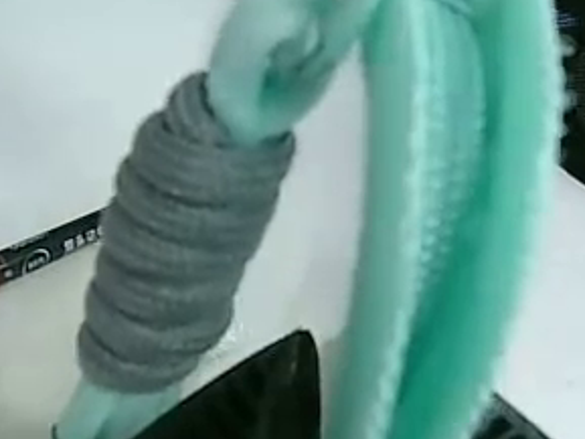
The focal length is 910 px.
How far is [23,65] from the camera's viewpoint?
34.1 cm

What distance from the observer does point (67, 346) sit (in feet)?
0.881

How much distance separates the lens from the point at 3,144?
312 millimetres

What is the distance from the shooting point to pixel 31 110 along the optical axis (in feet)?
1.069

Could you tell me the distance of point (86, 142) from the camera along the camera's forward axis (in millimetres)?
323

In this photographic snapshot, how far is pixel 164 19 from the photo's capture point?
1.257 ft

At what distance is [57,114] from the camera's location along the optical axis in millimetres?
329
